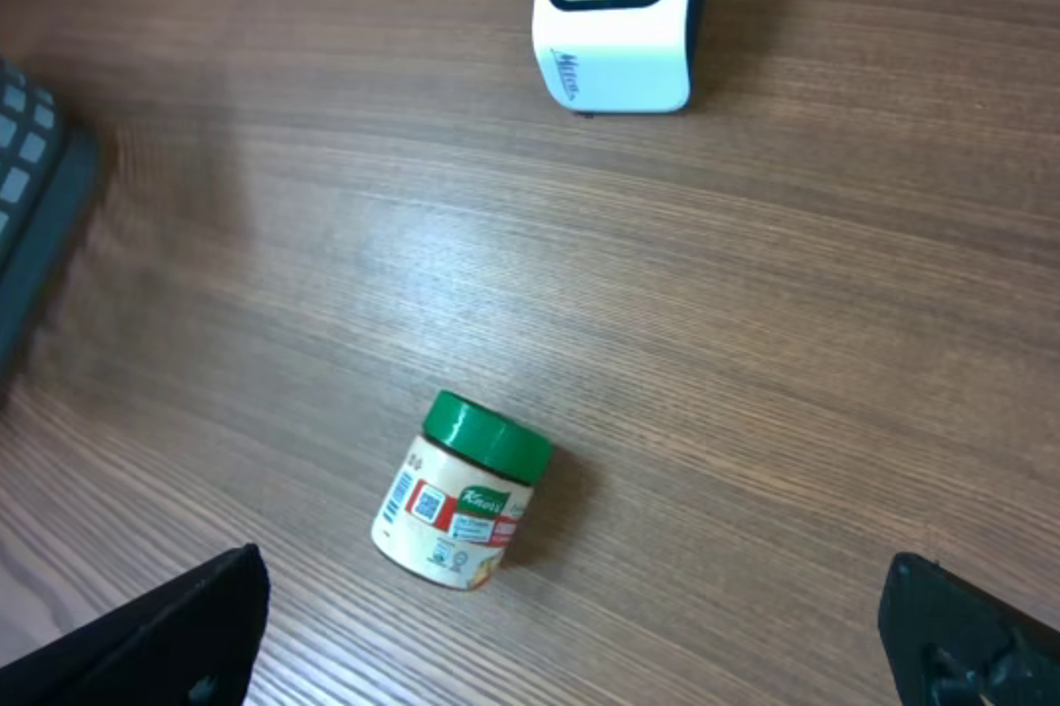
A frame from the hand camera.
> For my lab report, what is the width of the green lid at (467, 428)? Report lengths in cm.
2.3
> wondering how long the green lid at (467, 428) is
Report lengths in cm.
6.2
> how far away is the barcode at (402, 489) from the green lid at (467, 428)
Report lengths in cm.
4.4
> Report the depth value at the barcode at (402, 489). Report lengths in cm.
30.8
